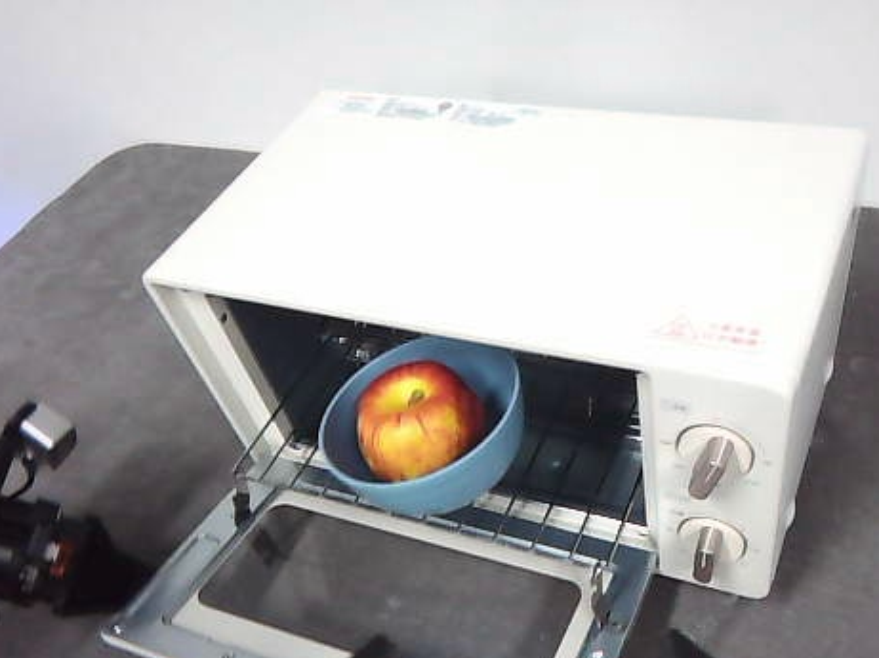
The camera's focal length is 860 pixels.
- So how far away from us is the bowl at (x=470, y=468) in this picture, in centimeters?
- 44cm
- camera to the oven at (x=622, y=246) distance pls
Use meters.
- 0.44m
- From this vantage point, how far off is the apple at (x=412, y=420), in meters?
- 0.46m
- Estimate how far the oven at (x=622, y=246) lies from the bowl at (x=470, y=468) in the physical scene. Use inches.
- 5in
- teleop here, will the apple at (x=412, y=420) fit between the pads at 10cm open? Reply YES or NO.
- YES
